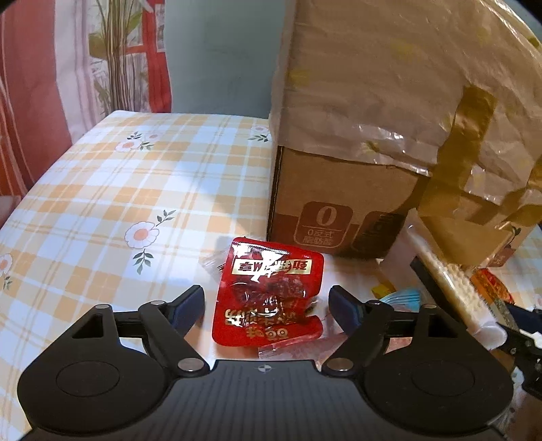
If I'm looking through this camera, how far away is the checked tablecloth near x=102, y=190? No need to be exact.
23 centimeters or so.
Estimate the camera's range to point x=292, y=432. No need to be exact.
That's 4 centimeters.
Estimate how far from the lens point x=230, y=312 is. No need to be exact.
It's 13 centimeters away.
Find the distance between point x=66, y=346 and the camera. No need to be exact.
Point x=66, y=346 sits about 5 centimeters away.
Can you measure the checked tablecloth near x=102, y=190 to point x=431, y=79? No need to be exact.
They're about 30 centimeters apart.
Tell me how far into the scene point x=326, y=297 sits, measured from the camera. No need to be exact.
17 centimeters, roughly.
